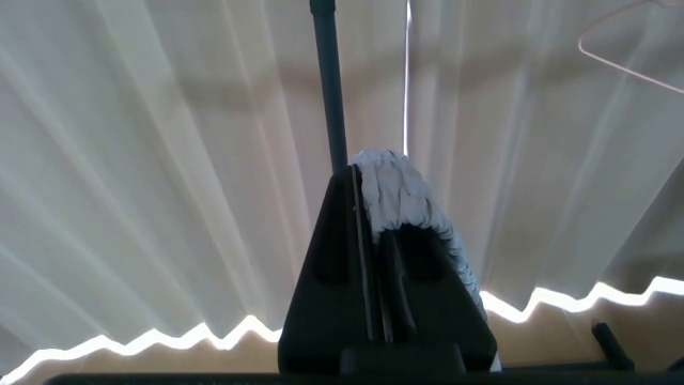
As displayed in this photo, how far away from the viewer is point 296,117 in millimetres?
647

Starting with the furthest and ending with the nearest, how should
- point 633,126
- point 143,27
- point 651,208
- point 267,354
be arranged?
point 267,354 → point 651,208 → point 633,126 → point 143,27

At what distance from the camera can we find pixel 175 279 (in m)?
0.941

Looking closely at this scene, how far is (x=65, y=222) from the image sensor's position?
0.797 m

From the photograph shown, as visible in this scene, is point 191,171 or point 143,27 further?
point 191,171

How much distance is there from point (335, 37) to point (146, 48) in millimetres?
402

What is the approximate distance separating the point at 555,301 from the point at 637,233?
1.085 feet

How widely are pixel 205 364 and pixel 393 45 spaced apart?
1100mm

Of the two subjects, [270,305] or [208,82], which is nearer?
[208,82]

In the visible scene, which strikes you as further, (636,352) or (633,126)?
(636,352)

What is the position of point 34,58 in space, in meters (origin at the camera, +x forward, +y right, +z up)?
(0.564, -0.494, 0.217)

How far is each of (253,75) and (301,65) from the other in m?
0.086

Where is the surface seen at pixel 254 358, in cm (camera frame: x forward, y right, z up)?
(112.0, -27.3, -53.7)

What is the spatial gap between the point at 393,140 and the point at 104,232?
70.7cm

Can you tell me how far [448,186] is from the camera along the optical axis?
791 millimetres

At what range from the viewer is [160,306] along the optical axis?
103.4cm

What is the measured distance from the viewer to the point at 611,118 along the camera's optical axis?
2.255 feet

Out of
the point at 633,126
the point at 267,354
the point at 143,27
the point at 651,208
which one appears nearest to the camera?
the point at 143,27

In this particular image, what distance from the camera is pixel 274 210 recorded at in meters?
0.815

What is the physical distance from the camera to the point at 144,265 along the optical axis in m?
0.908

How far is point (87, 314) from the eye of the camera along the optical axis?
1050mm

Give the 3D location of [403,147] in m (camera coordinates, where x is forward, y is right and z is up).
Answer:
(0.699, 0.128, 0.090)

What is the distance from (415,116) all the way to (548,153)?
1.054 ft
